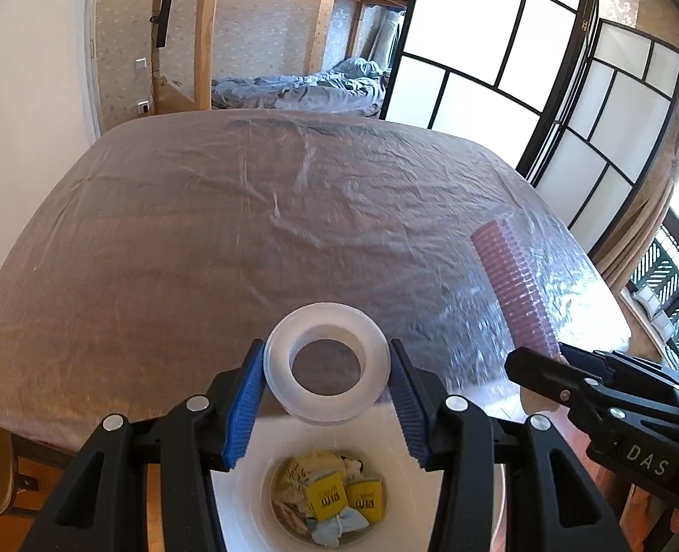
What's the range from the camera to pixel (214,306)?

0.170 meters

Report the point-to-point distance between pixel (358,400) and pixel (214,306).

0.110 meters

What distance is pixel (394,493) from the camera at?

0.119 meters

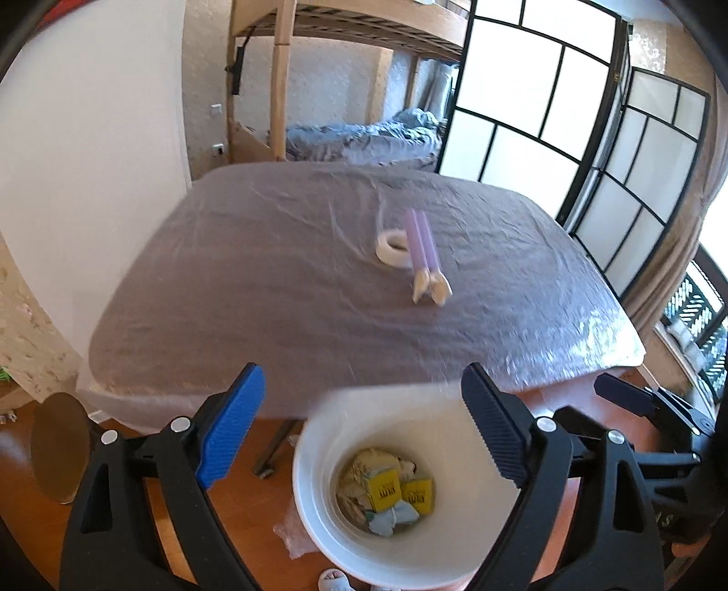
What's the range from the camera to pixel (150,180)?

0.420 meters

Report the point-to-point distance between pixel (348,174) and pixel (131,364).

0.433 meters

What distance is pixel (327,273) from the camera at?

0.280 meters

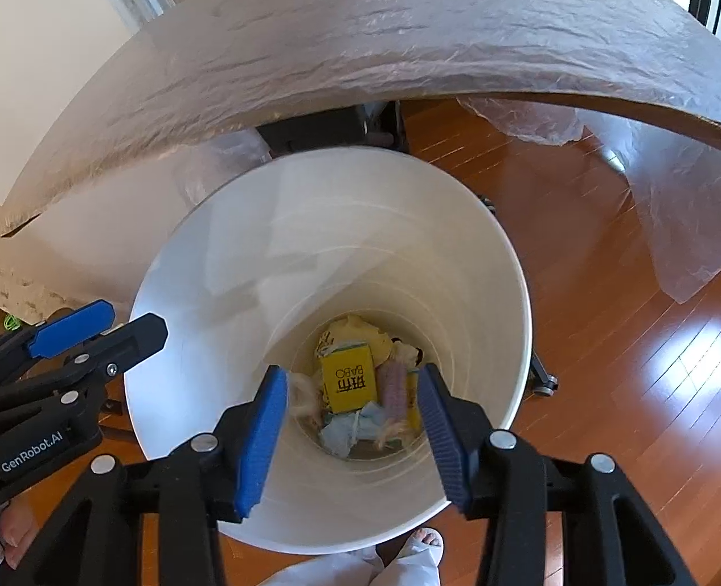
What's the range from the camera to pixel (315,69)?

0.164 meters

Report the point-to-point distance between pixel (162,293) and pixel (97,142).

0.150 meters

What distance is pixel (614,304) from the camera at?

0.882 meters

